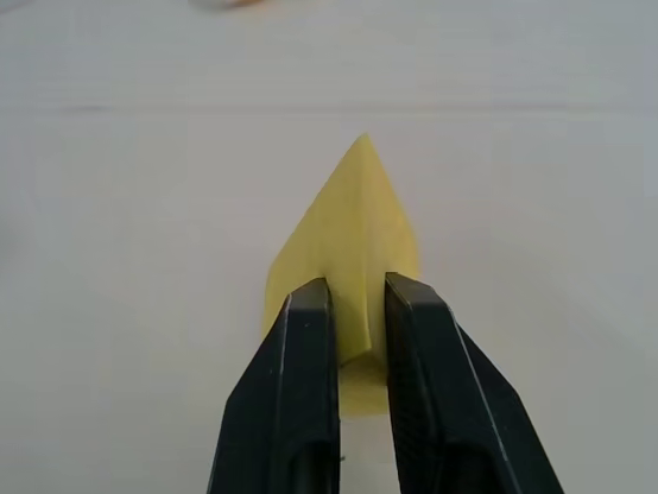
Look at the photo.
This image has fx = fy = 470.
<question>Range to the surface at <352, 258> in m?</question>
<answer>0.087</answer>
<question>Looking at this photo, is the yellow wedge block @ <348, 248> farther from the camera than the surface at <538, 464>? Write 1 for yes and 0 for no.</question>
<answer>1</answer>
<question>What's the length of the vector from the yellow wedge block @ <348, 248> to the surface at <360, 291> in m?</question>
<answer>0.010</answer>
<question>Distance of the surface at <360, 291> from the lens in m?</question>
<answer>0.082</answer>
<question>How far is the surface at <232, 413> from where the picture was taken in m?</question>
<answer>0.063</answer>
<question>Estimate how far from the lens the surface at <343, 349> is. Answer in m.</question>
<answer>0.079</answer>
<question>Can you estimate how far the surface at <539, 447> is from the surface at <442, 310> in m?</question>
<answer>0.023</answer>
